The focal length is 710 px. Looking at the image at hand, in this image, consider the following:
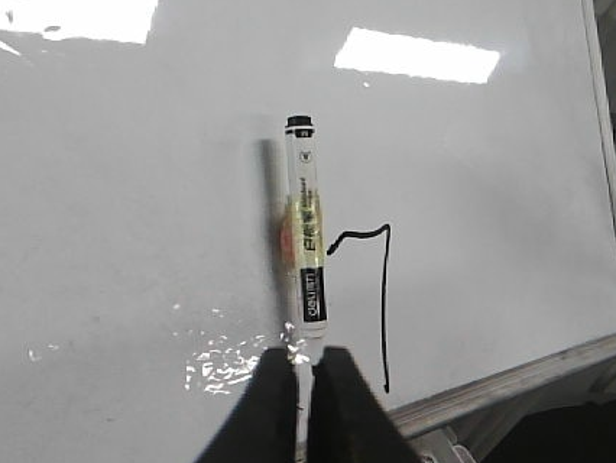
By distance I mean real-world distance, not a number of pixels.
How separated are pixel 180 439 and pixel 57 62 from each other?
188 mm

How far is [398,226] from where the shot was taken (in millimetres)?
464

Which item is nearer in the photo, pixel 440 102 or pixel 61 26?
pixel 61 26

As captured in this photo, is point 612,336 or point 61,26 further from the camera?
point 612,336

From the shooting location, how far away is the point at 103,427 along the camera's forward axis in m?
0.33

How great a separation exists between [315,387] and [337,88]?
0.35 m

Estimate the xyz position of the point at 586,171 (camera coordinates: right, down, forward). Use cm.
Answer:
(24.7, -5.3, 63.3)

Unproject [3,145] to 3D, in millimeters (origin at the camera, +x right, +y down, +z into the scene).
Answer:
(-133, -38, 312)

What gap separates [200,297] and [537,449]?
90.6 centimetres

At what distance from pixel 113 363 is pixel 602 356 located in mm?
446

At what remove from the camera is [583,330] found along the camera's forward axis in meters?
0.61

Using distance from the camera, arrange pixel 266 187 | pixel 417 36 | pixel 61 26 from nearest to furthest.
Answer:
1. pixel 61 26
2. pixel 266 187
3. pixel 417 36

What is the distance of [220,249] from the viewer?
1.220 feet

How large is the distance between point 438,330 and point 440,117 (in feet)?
0.48

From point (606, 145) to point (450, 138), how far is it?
0.761 feet

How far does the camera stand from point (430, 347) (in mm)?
481

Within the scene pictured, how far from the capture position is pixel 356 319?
1.426 feet

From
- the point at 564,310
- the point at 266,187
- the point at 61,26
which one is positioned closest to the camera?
the point at 61,26

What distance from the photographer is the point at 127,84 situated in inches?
13.75

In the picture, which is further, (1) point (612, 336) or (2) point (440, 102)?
(1) point (612, 336)

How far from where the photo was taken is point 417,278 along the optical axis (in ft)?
1.56

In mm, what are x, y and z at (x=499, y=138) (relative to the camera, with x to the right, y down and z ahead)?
(148, -72, 547)

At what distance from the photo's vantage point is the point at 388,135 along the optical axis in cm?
46.2
